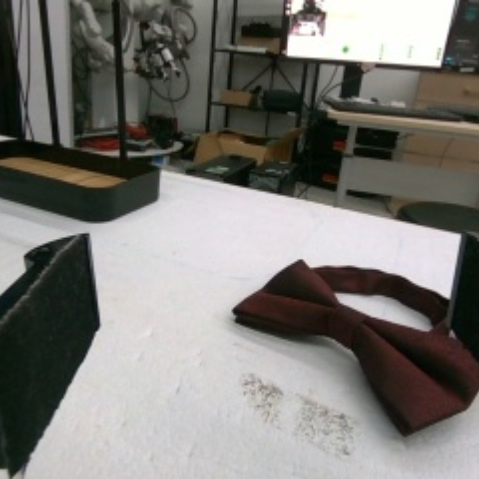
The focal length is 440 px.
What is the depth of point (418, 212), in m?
1.212
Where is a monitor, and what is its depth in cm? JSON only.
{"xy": [382, 32], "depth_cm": 157.2}
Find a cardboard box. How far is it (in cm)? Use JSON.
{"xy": [220, 144], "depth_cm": 273.1}
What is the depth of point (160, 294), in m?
0.258
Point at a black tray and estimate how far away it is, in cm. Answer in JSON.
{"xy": [88, 204], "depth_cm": 34.9}
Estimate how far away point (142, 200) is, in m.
0.391
